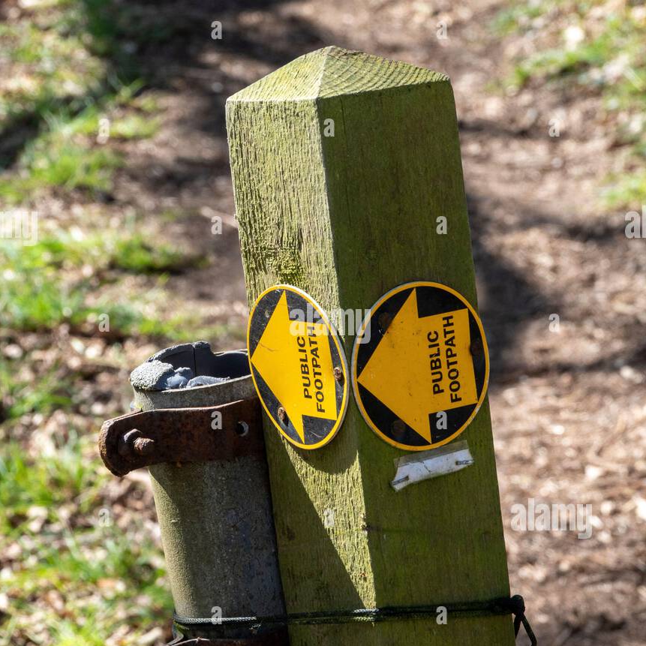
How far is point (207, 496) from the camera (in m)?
0.834
